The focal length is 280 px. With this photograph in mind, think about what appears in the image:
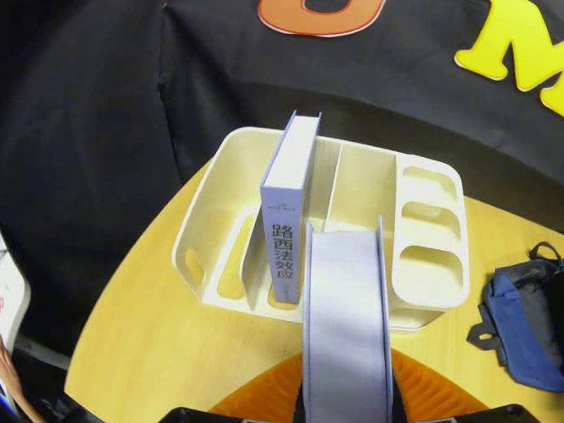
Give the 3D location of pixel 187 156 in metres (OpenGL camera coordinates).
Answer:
(-0.317, 0.206, -0.824)

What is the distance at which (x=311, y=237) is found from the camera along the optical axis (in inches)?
5.48

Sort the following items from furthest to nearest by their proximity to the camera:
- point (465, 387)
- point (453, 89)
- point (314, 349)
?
point (453, 89) > point (465, 387) > point (314, 349)

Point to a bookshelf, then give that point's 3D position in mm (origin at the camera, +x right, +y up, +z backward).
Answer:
(213, 214), at (-98, -2, -371)

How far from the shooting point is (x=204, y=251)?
1.173 feet

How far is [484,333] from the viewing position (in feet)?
0.982

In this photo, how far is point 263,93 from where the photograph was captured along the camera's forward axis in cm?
58.4

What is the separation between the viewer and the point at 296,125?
0.283 m

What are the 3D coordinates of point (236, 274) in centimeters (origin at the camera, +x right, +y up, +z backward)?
(-7.3, -10.8, -39.9)

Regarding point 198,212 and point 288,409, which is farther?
point 198,212

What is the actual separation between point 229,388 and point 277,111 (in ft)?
2.063

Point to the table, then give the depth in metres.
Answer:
(170, 349), 0.313 metres

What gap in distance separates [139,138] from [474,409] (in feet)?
2.844

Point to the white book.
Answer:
(347, 356)

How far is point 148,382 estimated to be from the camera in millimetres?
273

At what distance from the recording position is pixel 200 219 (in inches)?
13.30

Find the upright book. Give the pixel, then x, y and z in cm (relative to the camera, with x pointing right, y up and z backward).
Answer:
(290, 214), at (0.7, -0.2, -22.6)

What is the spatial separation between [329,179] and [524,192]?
51.5cm

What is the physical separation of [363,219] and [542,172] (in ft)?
1.531

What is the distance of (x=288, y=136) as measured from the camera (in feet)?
0.879

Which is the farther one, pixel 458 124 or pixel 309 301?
pixel 458 124
